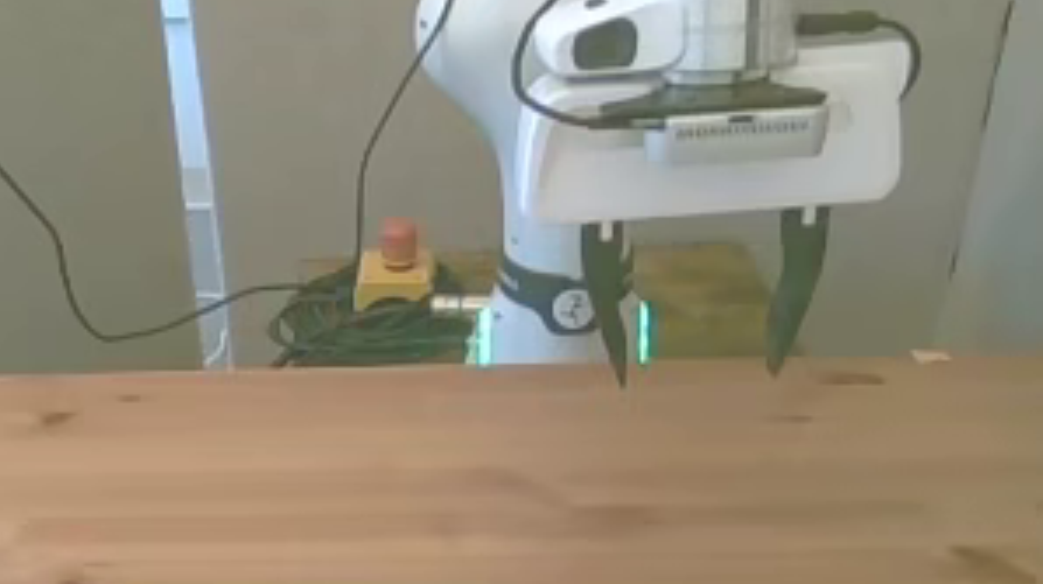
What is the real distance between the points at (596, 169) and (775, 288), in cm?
12.7
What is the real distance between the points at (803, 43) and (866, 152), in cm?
6.4
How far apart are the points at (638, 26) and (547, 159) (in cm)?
7.9
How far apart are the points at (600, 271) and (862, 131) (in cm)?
14.8
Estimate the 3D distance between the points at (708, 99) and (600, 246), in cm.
9.4
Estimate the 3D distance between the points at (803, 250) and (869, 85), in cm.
9.0
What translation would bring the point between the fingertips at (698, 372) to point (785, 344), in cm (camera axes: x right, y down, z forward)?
4.4, -1.4, -1.9
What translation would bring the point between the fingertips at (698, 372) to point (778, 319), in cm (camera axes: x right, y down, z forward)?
3.8, -2.7, -2.6
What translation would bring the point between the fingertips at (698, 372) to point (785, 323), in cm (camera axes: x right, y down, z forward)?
4.2, -2.5, -2.5
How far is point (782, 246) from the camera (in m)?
0.735
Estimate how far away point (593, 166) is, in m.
0.707
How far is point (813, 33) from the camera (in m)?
0.690
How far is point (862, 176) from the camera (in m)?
0.710
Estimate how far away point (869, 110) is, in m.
0.695
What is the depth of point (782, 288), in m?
0.745
